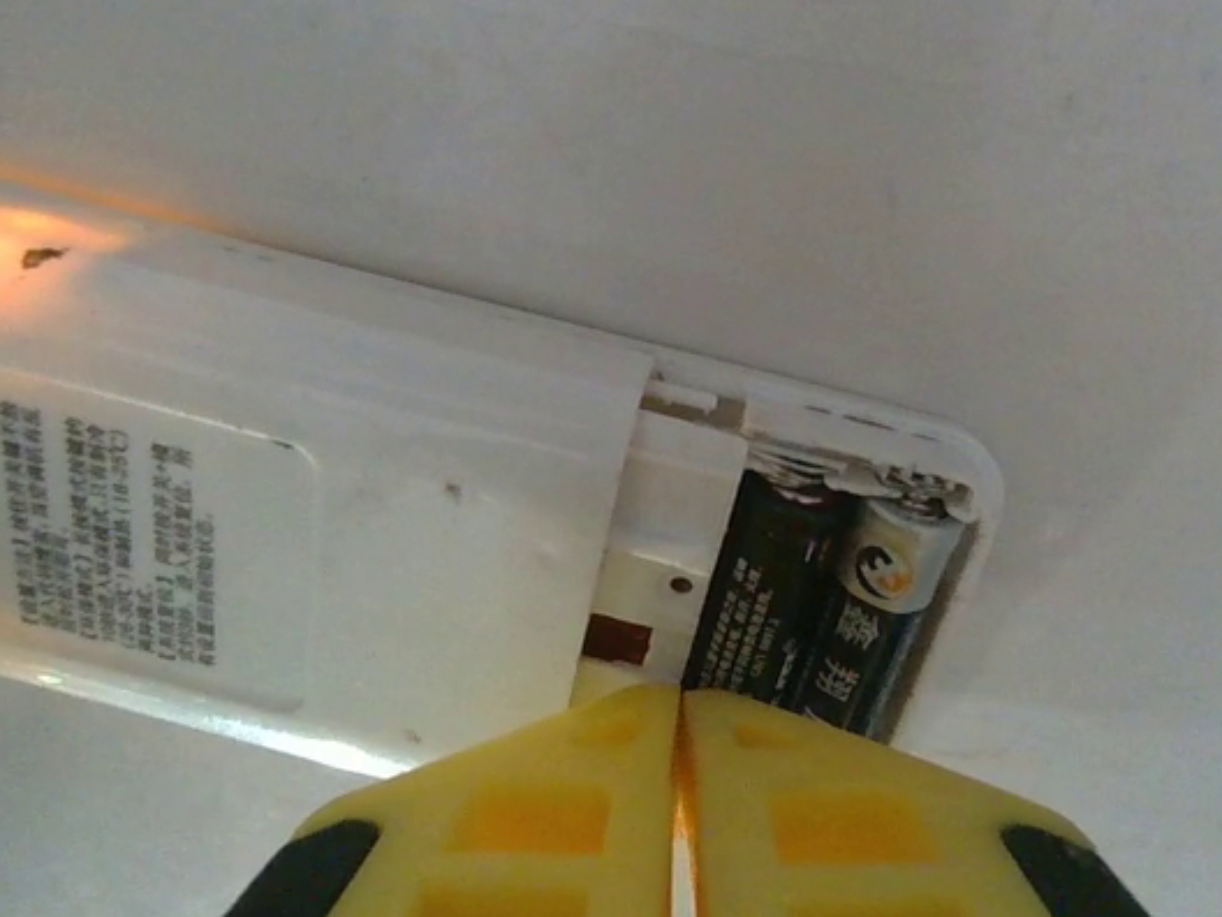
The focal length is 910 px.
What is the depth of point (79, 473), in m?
0.083
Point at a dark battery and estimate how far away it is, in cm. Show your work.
Position in the image: (769, 580)
Endpoints: (714, 574), (823, 606)
Apparent size = sqrt((823 - 714)^2 + (606 - 574)^2) = 114 px
Physical size: about 1.1 cm
Depth = focal length * physical size / apparent size = 910 * 1.1 / 114 = 8.8 cm
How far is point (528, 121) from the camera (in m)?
0.084
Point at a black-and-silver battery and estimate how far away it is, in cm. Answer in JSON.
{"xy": [894, 556], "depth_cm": 8.1}
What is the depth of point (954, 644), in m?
0.099
